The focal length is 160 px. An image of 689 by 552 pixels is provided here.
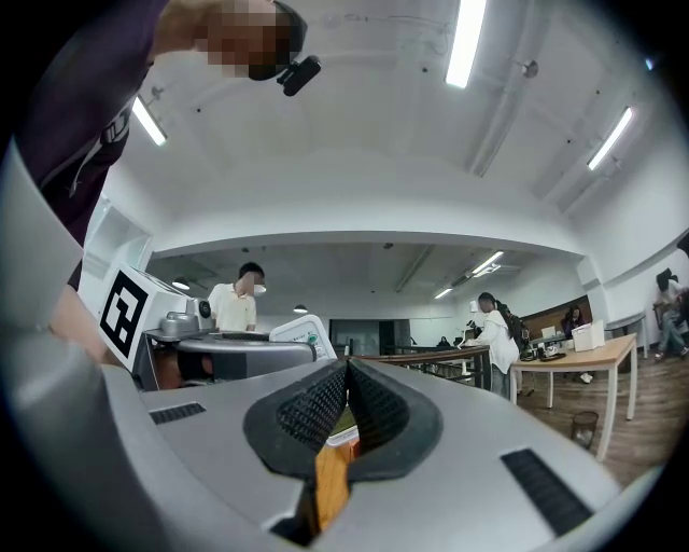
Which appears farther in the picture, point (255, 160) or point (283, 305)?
point (283, 305)

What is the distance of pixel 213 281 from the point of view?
522.7 centimetres

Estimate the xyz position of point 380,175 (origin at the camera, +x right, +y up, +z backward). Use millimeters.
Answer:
(474, 1428, -2067)

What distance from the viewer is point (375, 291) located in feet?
21.008

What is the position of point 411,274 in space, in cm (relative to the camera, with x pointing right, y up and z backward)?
(212.5, 5.2, -513.1)

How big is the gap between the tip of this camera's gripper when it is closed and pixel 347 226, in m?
1.730

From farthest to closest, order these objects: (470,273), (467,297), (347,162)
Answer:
(467,297), (470,273), (347,162)

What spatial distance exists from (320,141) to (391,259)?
3409 millimetres

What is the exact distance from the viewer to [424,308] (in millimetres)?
6155

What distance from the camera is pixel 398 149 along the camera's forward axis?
2.154 m

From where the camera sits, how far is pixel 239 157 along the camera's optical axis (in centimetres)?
219.7

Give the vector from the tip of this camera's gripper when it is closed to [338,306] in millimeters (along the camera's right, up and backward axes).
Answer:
(-324, -1140, -6116)

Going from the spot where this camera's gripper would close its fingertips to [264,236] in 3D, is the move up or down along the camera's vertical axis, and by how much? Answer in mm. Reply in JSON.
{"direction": "up", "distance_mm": 516}

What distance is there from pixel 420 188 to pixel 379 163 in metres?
0.762

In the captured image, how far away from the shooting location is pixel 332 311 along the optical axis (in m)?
6.177

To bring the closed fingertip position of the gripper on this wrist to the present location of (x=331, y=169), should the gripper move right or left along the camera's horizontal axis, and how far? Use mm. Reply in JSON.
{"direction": "left", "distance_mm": 231}

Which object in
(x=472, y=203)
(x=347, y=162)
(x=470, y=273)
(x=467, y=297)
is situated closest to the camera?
(x=472, y=203)

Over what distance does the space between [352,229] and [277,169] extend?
1.799 meters

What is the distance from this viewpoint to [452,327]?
584.2 cm

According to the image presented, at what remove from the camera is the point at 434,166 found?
2.154 metres

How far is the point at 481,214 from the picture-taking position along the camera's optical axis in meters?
1.773

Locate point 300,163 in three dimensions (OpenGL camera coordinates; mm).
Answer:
(-748, 1823, -2273)

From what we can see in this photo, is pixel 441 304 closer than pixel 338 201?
No

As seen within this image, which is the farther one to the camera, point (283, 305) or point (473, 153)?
point (283, 305)

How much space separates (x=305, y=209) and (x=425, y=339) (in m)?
6.245

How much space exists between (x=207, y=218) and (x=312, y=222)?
1.820 meters

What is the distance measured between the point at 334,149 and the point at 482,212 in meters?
2.436
